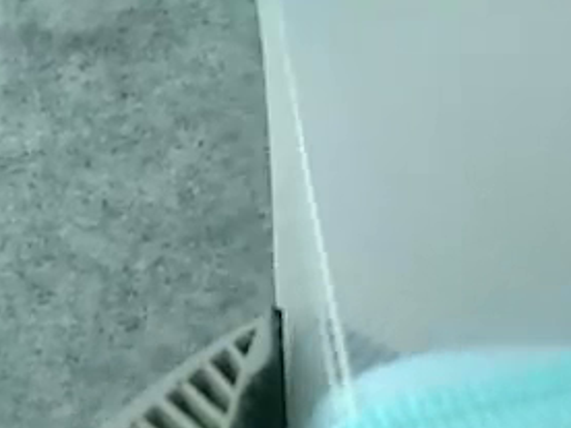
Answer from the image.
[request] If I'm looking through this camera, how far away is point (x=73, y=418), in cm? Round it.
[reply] 20 centimeters
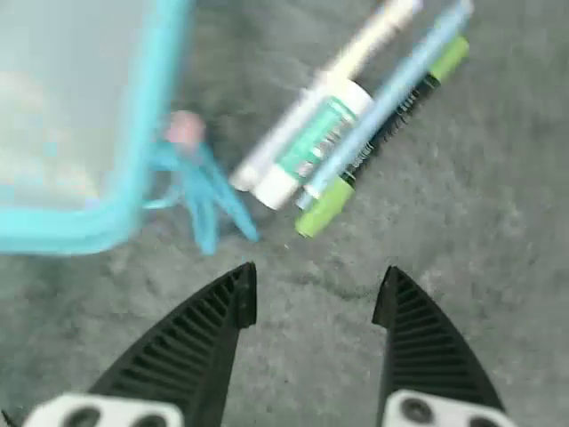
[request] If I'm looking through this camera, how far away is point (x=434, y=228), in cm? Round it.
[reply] 25 centimeters
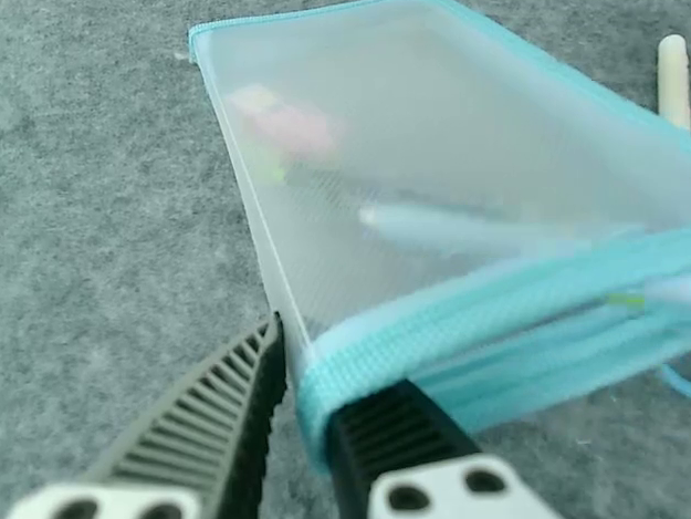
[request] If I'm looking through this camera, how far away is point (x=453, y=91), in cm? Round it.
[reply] 22 centimeters
